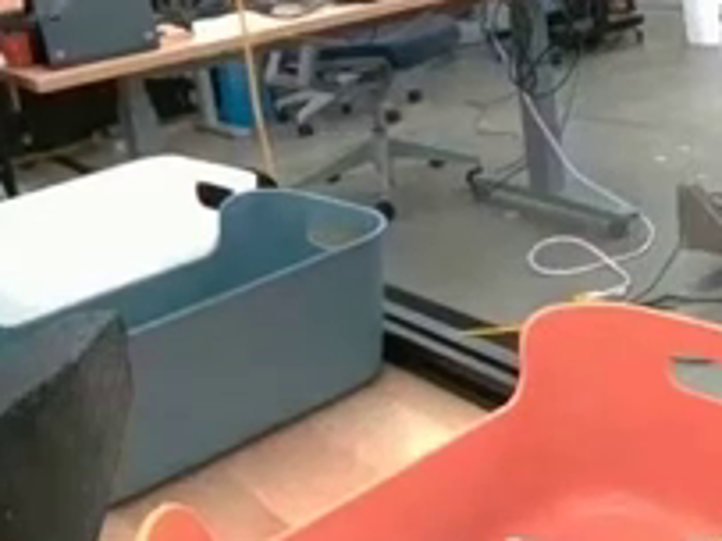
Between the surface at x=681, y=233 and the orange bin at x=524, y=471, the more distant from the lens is the surface at x=681, y=233.
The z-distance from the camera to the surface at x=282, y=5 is 269 cm.
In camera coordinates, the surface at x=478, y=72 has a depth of 464 cm.
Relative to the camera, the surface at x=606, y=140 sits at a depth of 359 cm.
